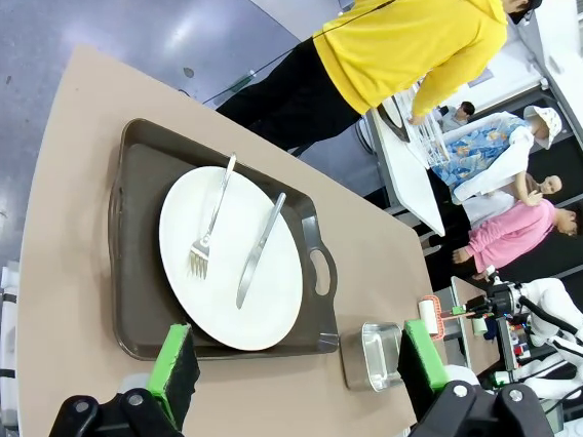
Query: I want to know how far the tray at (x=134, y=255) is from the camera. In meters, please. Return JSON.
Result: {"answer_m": 0.386}
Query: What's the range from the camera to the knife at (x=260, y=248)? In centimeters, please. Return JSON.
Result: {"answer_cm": 53.4}
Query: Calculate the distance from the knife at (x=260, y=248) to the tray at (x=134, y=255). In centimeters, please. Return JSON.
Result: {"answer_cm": 19.6}
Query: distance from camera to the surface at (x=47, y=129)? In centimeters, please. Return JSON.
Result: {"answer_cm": 34.7}
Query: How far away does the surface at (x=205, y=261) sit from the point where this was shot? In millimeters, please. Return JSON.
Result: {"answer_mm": 452}
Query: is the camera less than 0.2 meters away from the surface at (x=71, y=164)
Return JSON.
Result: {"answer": false}
